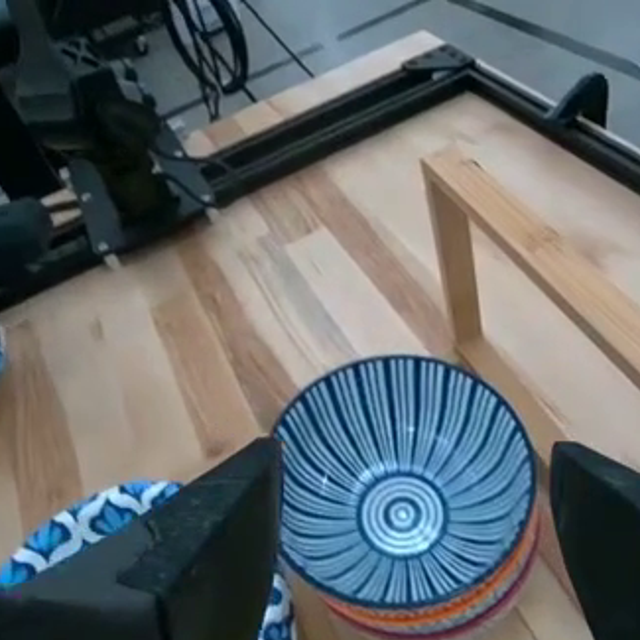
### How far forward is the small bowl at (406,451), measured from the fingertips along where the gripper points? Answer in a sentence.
In the pointing direction, the distance still to close between the jaws and the small bowl at (406,451) is 202 millimetres.

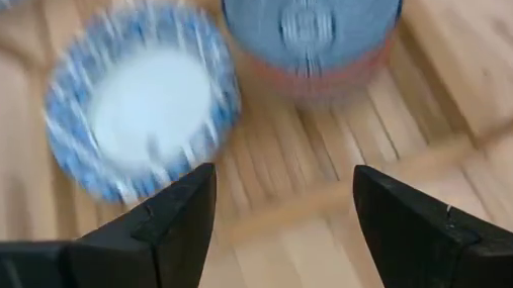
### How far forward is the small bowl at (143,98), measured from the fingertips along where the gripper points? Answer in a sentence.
In the pointing direction, the distance still to close between the jaws and the small bowl at (143,98) is 211 millimetres.

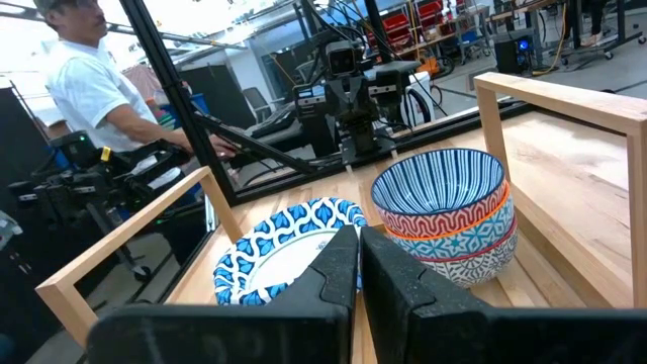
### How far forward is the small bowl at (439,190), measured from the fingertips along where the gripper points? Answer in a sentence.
In the pointing direction, the distance still to close between the jaws and the small bowl at (439,190) is 238 millimetres.

